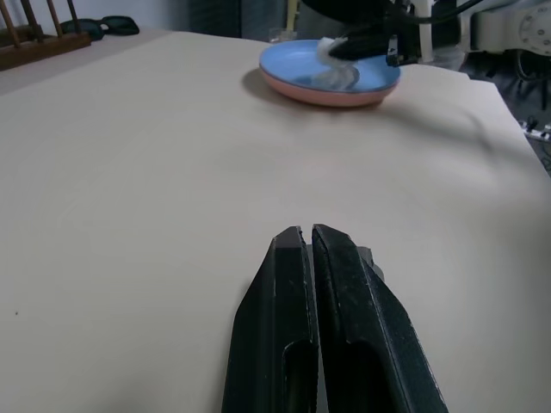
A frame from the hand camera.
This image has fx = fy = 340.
the surface at <349, 299> distance from lens: 2.6 inches
the surface at <448, 159> distance from lens: 13.1 inches
the surface at <41, 59> camera distance: 20.0 inches
the surface at <458, 151> observed depth: 13.8 inches
the surface at <480, 161> depth value: 13.3 inches
closer to viewer the surface at <30, 46> vs the surface at <375, 45>: The surface at <375, 45>
the surface at <375, 45> to the surface at <349, 299> dist: 14.9 inches
